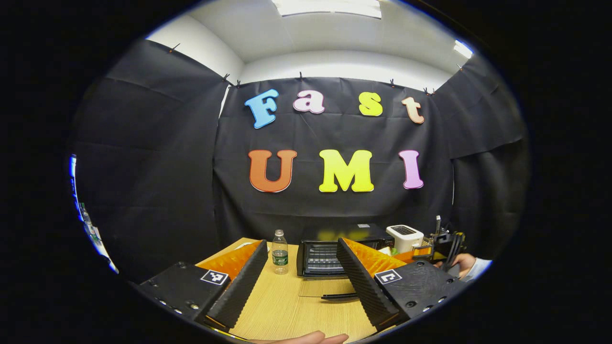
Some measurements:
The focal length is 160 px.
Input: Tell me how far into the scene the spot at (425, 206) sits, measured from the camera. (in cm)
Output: 75.1cm
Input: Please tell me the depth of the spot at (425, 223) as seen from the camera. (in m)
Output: 0.728m
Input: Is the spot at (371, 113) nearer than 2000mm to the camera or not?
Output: yes
